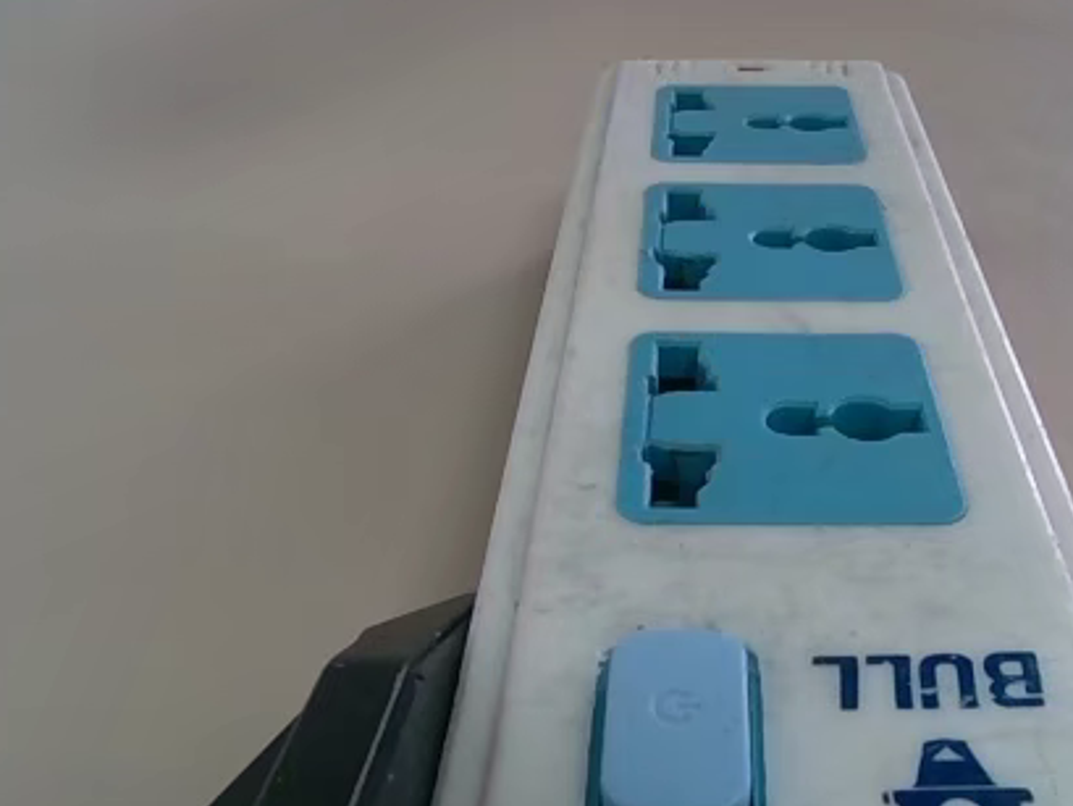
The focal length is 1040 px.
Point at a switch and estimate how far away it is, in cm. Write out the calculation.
Location: (683, 715)
Edge pixels: (602, 741), (756, 741)
Size in pixels = 756 − 602 = 154 px
True size ≈ 1.1 cm
Distance from the camera = focal length × true size / size in pixels = 1040 × 1.1 / 154 = 7.4 cm
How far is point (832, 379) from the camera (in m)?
0.110
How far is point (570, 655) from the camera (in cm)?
8.2
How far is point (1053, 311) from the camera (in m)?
0.178
